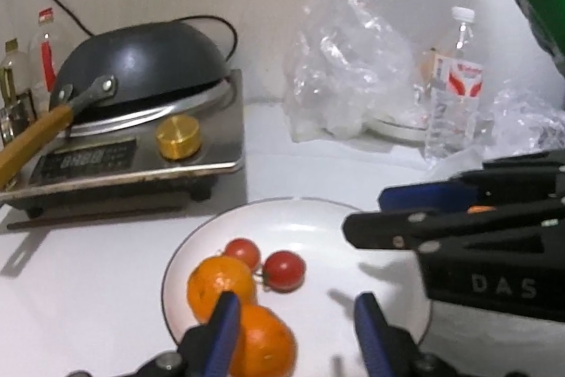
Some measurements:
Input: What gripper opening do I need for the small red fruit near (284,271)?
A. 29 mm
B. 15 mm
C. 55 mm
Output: A
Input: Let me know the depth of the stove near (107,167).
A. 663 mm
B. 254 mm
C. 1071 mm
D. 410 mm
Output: B
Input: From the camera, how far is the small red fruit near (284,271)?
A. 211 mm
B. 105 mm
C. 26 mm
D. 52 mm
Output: A
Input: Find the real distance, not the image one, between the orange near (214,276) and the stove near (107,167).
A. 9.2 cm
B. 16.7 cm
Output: B
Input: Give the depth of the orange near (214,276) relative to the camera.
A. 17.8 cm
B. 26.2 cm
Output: A
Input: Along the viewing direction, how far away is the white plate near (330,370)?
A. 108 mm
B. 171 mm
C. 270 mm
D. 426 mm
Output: B
